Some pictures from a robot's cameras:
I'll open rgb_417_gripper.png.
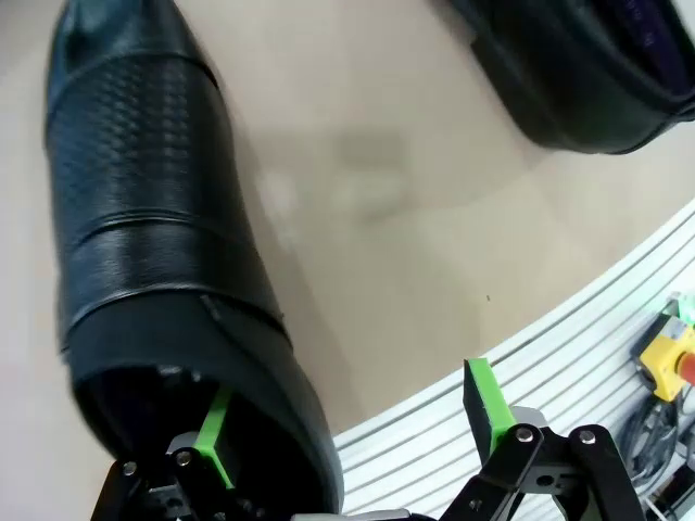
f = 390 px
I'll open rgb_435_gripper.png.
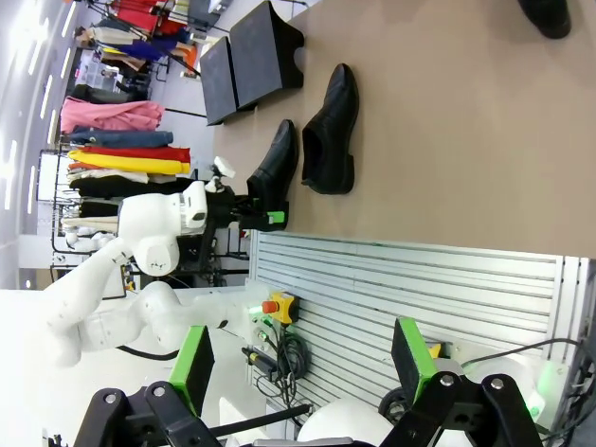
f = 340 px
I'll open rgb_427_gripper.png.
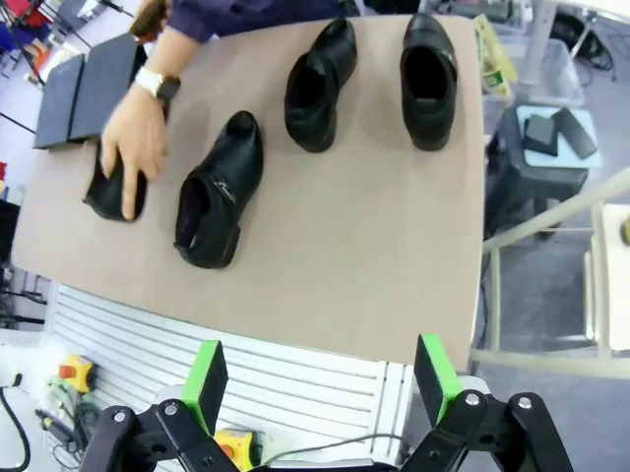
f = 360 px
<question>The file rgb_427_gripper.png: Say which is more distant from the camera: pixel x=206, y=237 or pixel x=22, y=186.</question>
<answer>pixel x=22, y=186</answer>
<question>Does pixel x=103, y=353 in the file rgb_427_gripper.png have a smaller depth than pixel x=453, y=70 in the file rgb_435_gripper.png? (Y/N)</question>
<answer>N</answer>
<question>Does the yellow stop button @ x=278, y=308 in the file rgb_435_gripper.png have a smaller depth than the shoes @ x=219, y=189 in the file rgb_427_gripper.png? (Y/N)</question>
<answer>N</answer>
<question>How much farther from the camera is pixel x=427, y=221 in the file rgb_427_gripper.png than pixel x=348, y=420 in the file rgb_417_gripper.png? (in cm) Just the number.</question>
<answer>27.5</answer>
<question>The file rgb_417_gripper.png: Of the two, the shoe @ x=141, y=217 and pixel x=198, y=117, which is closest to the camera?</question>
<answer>shoe @ x=141, y=217</answer>
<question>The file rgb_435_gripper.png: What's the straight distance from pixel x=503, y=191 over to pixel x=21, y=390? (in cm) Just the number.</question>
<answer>150.9</answer>
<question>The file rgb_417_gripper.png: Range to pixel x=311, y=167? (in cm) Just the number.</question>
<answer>17.5</answer>
